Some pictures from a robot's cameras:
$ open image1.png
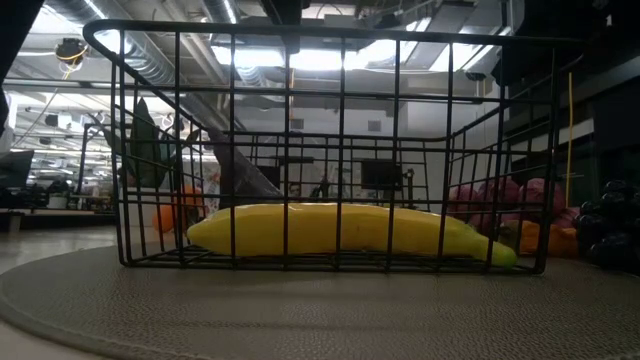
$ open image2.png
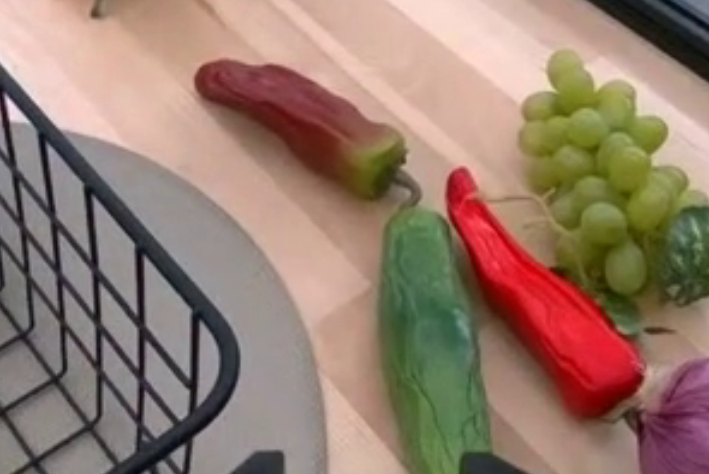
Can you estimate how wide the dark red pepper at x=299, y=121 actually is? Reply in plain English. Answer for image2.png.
Roughly 1.3 in.
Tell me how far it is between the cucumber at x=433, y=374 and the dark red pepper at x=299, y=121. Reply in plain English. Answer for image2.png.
Roughly 6.1 in in a straight line.
